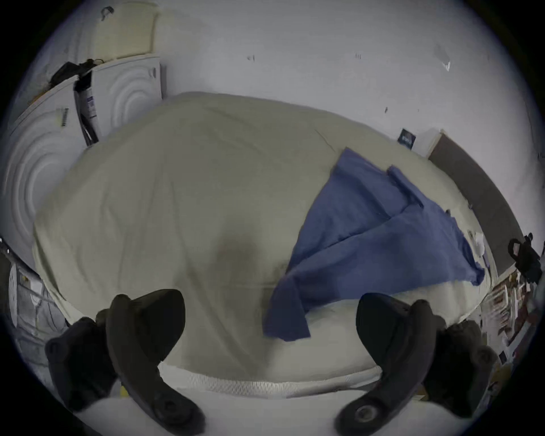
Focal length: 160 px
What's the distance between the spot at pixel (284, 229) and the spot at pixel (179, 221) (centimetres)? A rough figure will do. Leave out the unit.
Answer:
14
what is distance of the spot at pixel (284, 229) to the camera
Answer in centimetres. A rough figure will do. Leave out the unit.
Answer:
21
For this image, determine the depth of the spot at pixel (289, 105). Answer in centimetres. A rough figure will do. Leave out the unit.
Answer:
74
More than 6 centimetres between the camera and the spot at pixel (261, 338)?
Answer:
Yes.
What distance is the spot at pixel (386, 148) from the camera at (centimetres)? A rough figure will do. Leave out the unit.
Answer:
61
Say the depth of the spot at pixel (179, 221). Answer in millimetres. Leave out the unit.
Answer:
189
